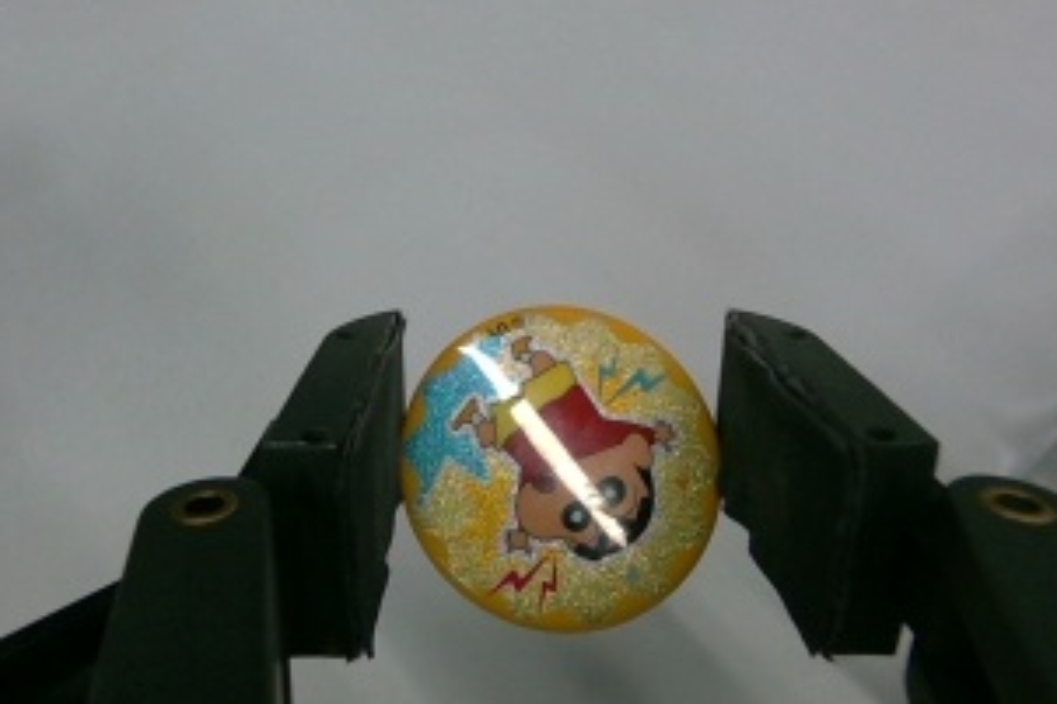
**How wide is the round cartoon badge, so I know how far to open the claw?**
3.7 centimetres.

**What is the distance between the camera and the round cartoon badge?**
8.8 centimetres.

